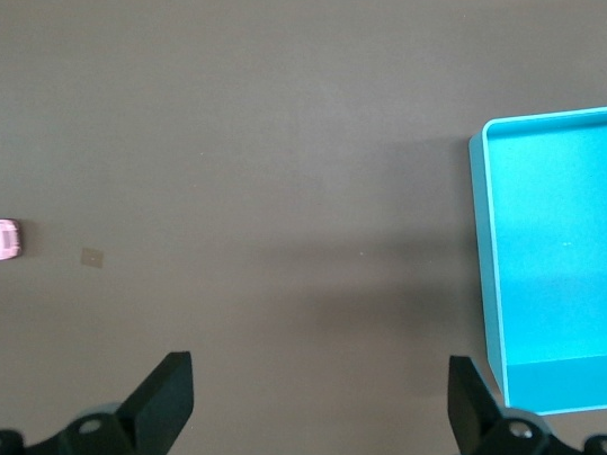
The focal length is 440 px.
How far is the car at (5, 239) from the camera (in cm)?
57.2
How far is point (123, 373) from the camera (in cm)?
57.7
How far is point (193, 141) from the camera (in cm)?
54.7
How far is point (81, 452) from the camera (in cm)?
9.7
